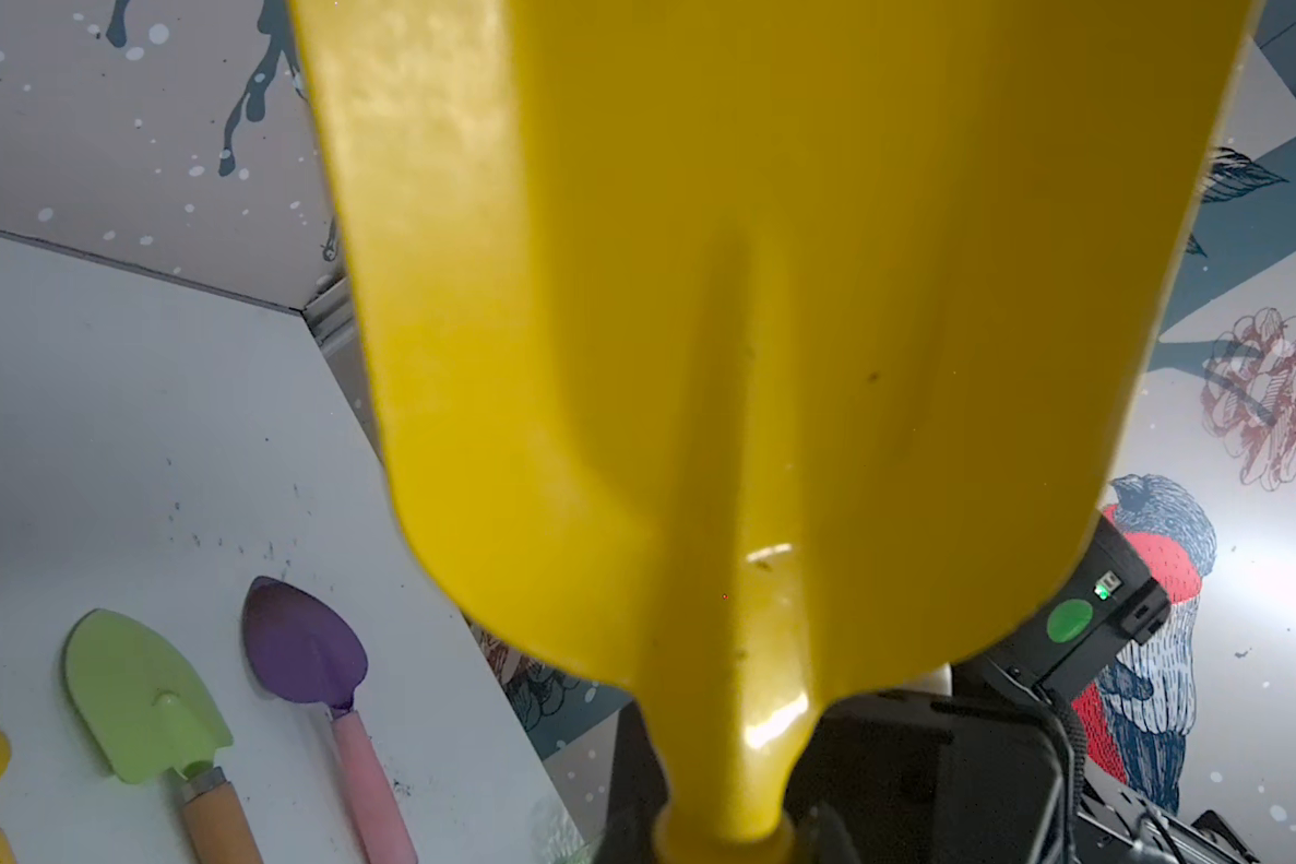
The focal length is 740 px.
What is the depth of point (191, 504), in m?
0.505
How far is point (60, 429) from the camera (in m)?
0.447
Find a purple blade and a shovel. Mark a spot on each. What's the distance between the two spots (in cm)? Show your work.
Purple blade: pixel (304, 650), depth ≈ 49.2 cm
Shovel: pixel (137, 691), depth ≈ 38.8 cm
Difference in the image plane ≈ 3.0 cm
Depth difference = 49.2 - 38.8 = 10.4 cm
Straight-line distance = √(difference in the image plane² + depth difference²) = √(3.0² + 10.4²) = 10.8 cm
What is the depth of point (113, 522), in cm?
44.4
